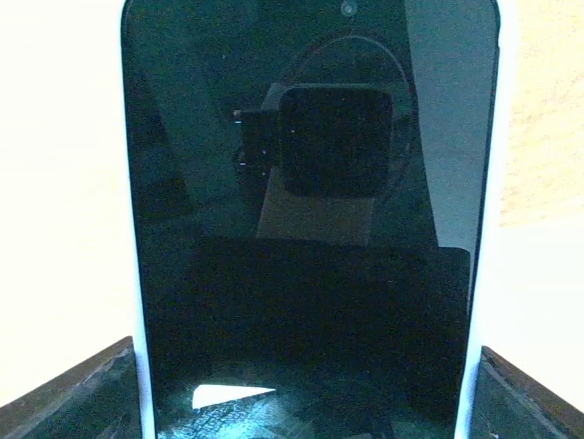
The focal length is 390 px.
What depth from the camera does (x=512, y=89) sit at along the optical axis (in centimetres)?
13.4

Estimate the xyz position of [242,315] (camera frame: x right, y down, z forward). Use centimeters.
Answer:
(-1.0, 2.0, 8.0)

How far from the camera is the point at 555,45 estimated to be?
0.432ft

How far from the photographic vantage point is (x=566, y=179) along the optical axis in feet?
0.442

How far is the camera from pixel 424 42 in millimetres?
68

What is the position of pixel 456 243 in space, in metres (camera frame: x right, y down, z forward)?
(0.031, 0.005, 0.073)

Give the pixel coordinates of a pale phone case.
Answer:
(487, 187)

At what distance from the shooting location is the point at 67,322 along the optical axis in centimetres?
16.0

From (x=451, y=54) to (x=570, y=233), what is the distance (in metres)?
0.104

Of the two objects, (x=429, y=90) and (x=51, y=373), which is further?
(x=51, y=373)

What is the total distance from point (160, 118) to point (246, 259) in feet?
0.103

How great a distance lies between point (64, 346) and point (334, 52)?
160mm

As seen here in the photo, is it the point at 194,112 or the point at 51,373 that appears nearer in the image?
the point at 194,112

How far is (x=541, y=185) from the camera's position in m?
0.136

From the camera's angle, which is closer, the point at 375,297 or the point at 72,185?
the point at 375,297

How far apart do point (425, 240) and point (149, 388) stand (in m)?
0.066

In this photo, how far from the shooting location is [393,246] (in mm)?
75

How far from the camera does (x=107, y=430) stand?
74 mm
